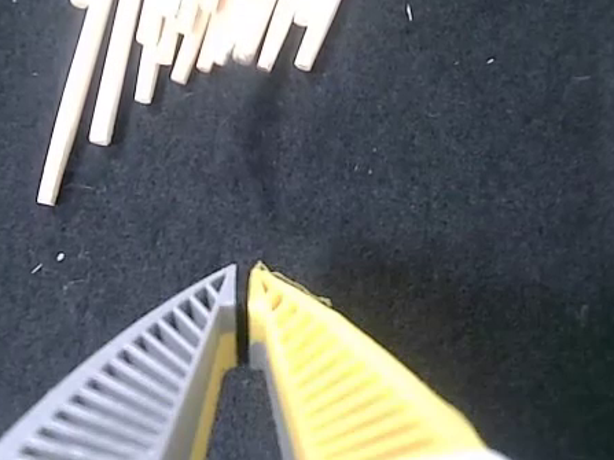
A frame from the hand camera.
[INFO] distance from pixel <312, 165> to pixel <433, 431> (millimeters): 81
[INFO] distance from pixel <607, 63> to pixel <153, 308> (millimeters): 124
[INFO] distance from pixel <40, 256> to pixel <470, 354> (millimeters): 111
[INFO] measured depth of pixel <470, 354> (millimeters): 143
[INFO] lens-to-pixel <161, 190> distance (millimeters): 161
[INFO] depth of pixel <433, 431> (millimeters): 90
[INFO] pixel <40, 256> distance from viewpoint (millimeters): 164
